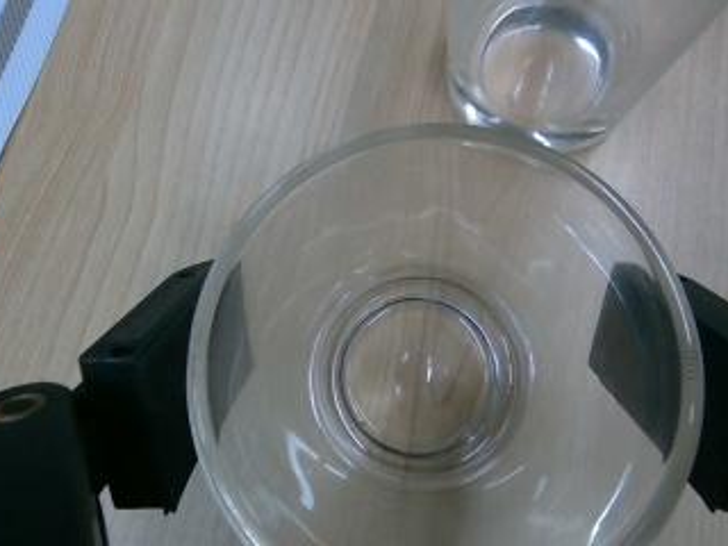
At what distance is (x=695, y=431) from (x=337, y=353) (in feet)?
0.30

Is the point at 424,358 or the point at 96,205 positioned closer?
the point at 424,358

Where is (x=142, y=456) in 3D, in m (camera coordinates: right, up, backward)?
(-0.031, -0.025, -0.069)

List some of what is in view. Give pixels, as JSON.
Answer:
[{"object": "clear drinking glass", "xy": [442, 342]}]

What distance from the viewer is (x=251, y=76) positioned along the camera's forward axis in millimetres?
180

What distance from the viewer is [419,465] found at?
132 mm

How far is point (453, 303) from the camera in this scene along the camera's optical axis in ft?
0.48

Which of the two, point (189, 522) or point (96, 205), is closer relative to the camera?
point (189, 522)

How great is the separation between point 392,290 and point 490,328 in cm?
3.0

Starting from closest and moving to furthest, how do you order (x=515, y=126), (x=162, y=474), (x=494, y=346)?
1. (x=162, y=474)
2. (x=494, y=346)
3. (x=515, y=126)

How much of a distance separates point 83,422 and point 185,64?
15.5 cm

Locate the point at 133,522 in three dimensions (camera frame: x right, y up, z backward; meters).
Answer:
(-0.068, -0.073, -0.147)

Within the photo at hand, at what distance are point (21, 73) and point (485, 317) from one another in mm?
192

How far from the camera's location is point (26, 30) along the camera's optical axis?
0.633ft

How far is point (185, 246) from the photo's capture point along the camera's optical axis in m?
0.17

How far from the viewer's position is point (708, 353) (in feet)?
0.23

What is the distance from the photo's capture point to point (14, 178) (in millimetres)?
180

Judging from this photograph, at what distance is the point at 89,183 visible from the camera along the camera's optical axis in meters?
0.18
